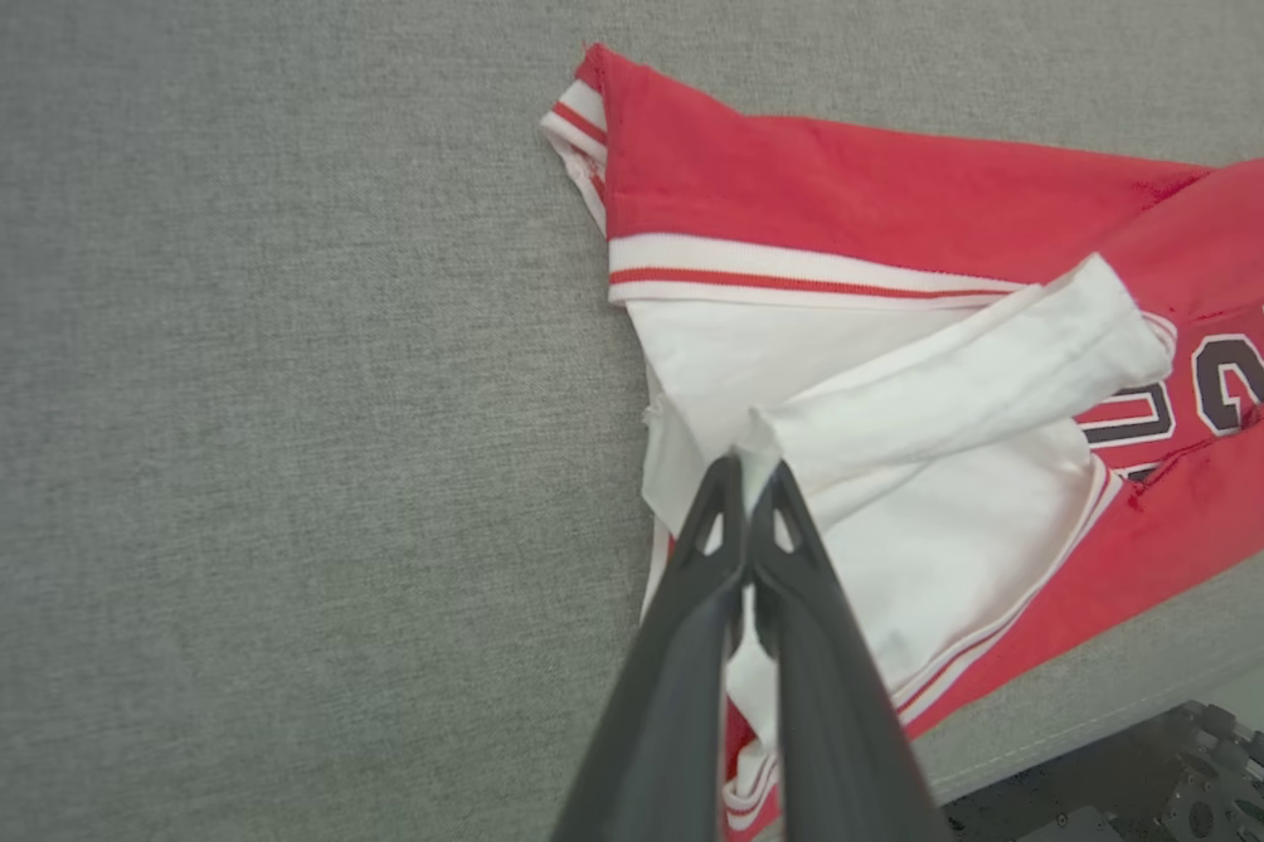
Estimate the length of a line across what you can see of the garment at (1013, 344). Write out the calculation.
Actual size ≈ 19.5 cm
Opposite edges: (962, 704), (1042, 147)
Size in pixels = √((1042 − 962)² + (704 − 147)²) = 563 px
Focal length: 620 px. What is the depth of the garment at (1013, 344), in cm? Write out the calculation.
Depth = focal length × actual size ÷ size in pixels = 620 × 19.5 ÷ 563 = 21.5 cm
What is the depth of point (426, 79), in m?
0.163
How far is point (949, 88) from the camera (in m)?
0.220
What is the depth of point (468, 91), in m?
0.166
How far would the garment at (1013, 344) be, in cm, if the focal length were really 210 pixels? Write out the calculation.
Depth = focal length × actual size ÷ size in pixels = 210 × 19.5 ÷ 563 = 7.3 cm
